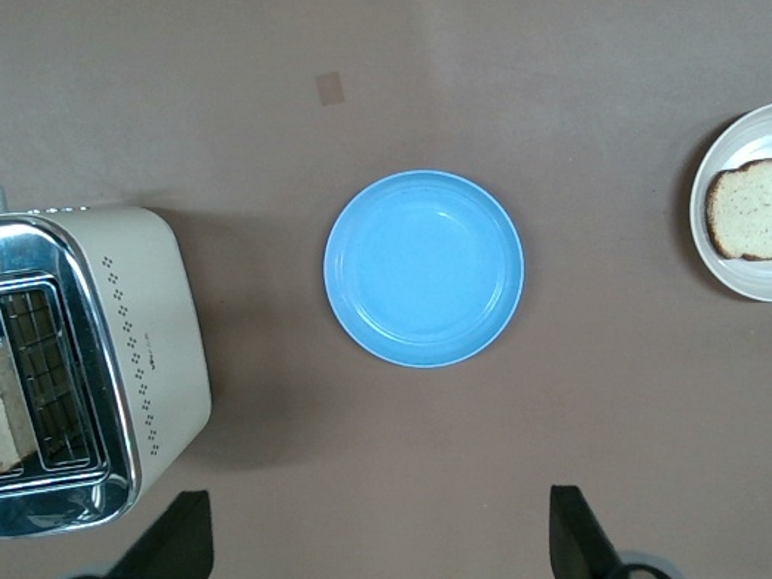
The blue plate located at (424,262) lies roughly 16.9 in from the fingertips.
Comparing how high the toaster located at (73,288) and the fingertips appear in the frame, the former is higher.
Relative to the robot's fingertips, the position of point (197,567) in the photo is lower.
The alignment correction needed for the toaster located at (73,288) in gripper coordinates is 9.6 in left and 1.4 in up.
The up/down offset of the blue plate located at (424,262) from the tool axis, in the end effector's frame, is 1.9 in up.
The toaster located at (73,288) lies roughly 13.9 in from the fingertips.
